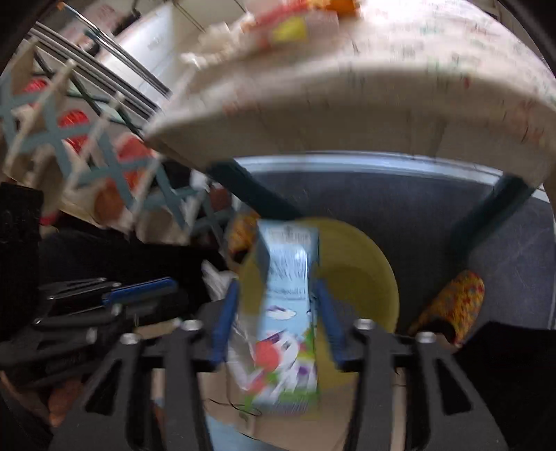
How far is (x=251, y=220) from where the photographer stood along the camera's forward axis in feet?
1.885

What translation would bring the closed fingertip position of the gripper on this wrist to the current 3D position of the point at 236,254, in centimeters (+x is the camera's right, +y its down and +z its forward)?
(-10.1, 1.8, 38.2)

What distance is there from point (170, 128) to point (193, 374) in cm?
21.6

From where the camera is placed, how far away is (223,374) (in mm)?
518

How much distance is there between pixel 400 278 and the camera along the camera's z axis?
0.409m

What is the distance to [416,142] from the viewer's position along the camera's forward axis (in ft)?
0.412

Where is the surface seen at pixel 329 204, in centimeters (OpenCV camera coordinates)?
(13.6, -7.4, 54.3)

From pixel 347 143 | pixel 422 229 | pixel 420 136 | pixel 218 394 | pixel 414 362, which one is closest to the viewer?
pixel 414 362

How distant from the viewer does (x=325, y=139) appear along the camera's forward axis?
160mm

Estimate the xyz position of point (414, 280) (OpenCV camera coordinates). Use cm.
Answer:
(30.1, 10.7, 39.4)

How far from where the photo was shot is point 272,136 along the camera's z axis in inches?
6.74

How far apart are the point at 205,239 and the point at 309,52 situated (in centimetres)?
57.0

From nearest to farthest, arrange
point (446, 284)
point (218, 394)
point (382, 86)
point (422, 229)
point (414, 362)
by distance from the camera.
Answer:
point (414, 362) → point (382, 86) → point (446, 284) → point (422, 229) → point (218, 394)

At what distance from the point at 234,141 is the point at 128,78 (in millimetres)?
1191

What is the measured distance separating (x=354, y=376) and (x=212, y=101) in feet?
1.047

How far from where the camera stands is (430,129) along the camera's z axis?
103 mm

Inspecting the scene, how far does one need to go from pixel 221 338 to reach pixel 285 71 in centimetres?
16.5

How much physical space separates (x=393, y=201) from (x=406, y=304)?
246 mm

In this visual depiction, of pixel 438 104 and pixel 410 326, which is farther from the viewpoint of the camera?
pixel 410 326

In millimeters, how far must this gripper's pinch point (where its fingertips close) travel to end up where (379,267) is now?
148

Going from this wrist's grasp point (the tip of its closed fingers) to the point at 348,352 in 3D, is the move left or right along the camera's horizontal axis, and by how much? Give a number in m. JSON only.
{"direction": "right", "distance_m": 0.025}

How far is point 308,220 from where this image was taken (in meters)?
0.274

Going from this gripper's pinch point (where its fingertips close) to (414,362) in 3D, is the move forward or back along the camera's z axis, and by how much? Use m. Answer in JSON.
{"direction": "back", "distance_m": 0.072}

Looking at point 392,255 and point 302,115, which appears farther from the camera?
point 392,255

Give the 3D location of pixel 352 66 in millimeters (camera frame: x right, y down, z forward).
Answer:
(44, -99, 93)

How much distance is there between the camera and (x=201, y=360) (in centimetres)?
6.4

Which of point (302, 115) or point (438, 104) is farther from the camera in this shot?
point (302, 115)
